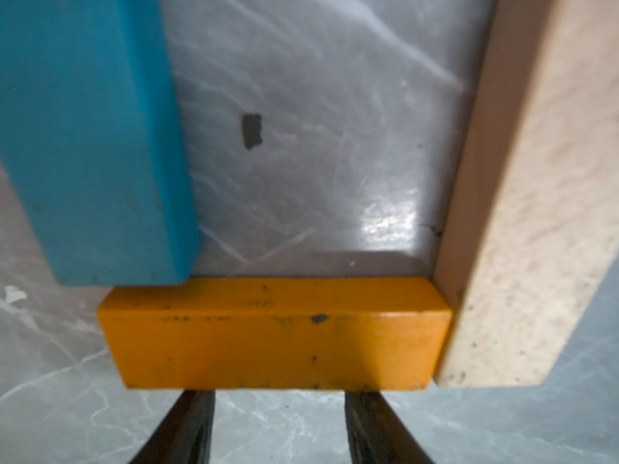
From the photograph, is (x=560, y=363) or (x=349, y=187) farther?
(x=560, y=363)

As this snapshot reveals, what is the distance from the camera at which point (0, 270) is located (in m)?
0.067

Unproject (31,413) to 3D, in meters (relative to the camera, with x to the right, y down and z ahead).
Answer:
(-0.110, 0.068, 0.096)

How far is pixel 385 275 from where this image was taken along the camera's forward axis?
8.0 cm

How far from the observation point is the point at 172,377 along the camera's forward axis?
7.2cm

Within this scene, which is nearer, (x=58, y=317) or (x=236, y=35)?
(x=236, y=35)

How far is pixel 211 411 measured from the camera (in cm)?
8.1

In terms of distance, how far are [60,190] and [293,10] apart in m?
0.054

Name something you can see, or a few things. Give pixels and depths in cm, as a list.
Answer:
- tan block (554,198): 5.7 cm
- teal block (80,134): 4.1 cm
- amber block (276,338): 6.8 cm

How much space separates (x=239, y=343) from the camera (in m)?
0.068

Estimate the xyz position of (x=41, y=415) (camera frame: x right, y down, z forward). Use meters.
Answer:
(-0.107, 0.069, 0.097)

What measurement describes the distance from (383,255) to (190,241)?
5.1 cm

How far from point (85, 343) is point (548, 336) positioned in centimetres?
13.4

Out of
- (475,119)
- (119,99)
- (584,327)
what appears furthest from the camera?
(584,327)

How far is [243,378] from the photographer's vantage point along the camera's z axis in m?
0.074

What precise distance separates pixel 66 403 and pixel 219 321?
0.288ft

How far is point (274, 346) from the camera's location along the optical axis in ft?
0.228

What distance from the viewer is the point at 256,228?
0.227 feet
